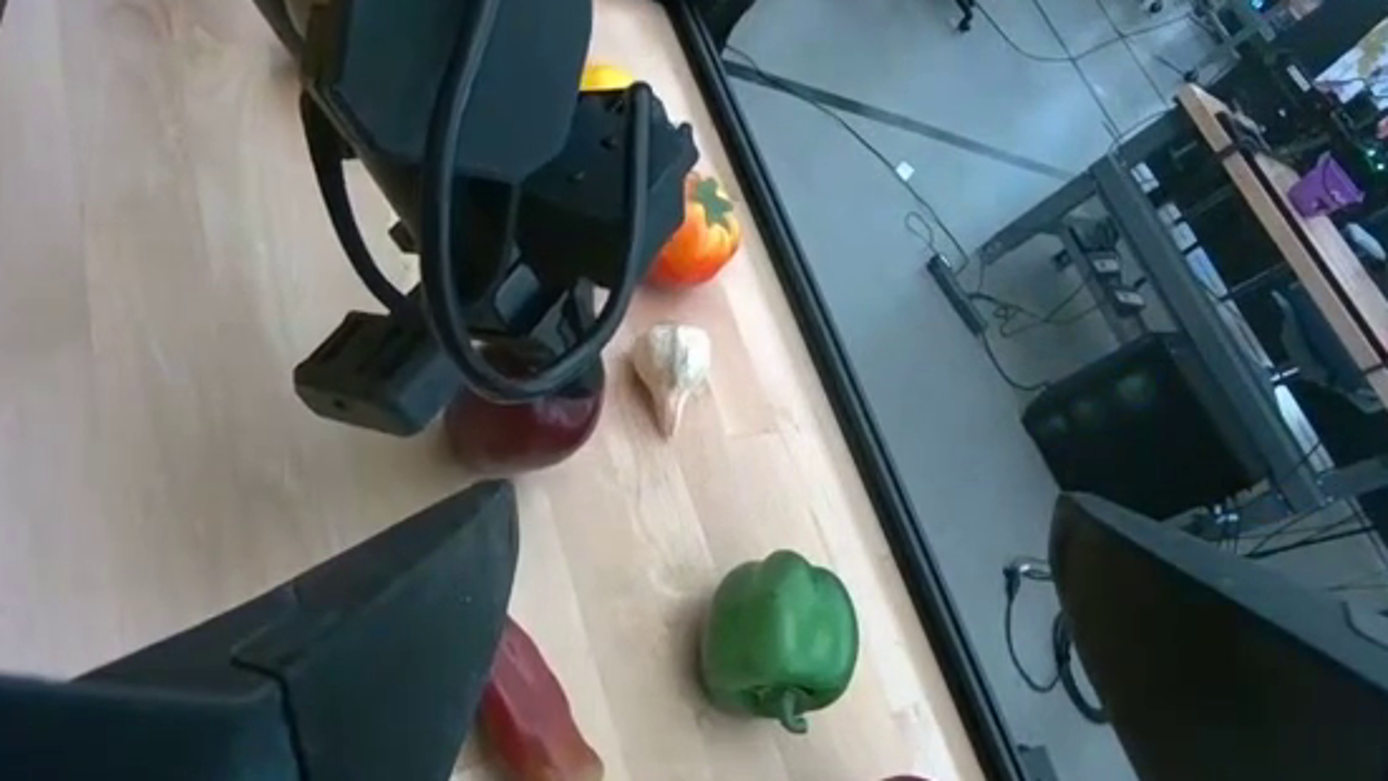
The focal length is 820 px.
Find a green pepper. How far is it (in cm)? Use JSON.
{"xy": [782, 623], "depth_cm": 40.4}
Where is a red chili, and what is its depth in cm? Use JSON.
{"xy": [552, 767], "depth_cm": 33.7}
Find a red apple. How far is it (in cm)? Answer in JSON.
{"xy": [520, 437], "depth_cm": 36.8}
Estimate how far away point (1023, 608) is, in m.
2.09
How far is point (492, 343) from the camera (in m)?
0.30
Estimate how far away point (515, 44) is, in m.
0.19
